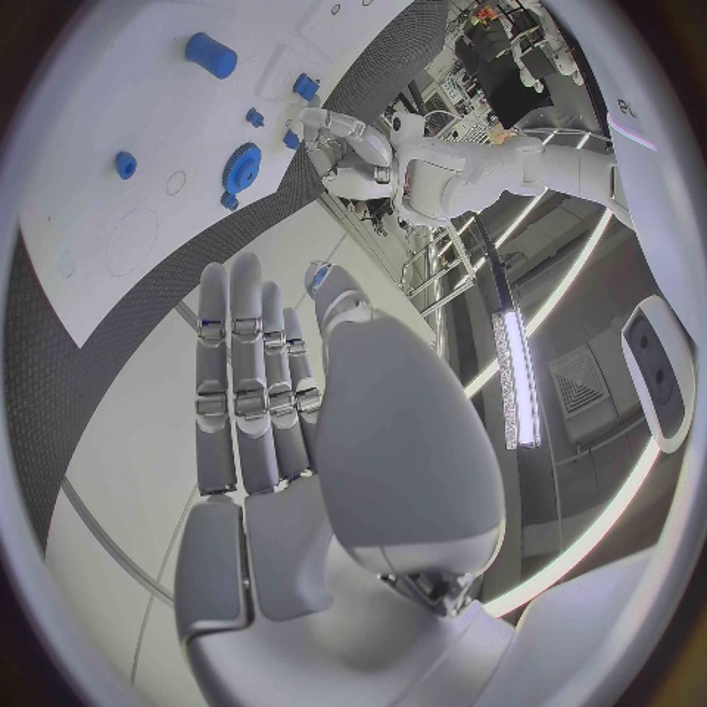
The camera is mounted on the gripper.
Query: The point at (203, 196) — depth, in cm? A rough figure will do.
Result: That's 18 cm.
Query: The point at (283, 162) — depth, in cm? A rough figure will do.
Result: That's 29 cm.
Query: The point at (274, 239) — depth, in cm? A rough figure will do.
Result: That's 111 cm.
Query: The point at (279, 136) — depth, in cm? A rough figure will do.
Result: That's 22 cm.
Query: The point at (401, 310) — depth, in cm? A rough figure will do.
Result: That's 147 cm.
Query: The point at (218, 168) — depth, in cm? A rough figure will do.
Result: That's 17 cm.
